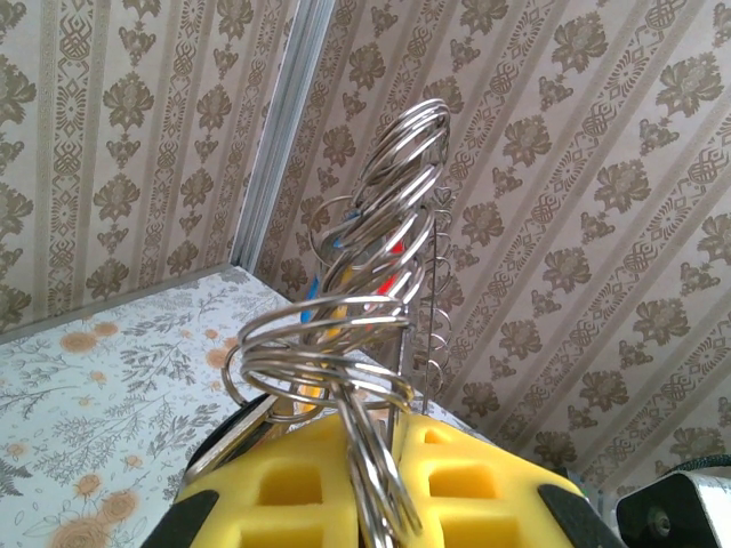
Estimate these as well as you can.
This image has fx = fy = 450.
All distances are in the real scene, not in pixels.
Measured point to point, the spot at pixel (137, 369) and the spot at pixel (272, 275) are 14.9 inches apart.
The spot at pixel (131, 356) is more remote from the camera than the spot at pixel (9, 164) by 4.5 inches.
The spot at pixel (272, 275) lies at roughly 36.3 inches from the camera.
